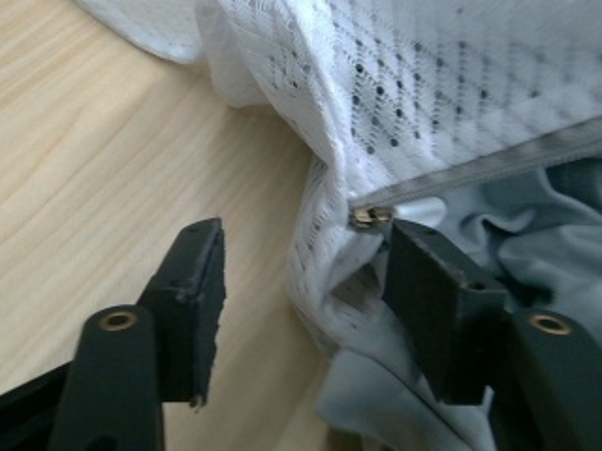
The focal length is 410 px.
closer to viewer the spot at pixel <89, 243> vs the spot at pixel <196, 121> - the spot at pixel <89, 243>
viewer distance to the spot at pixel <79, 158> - 16.6 cm
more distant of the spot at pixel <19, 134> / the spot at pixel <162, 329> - the spot at pixel <19, 134>
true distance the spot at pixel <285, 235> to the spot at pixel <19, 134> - 12.2 cm
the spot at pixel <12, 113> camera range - 17.0 cm
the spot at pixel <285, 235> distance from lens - 16.9 cm
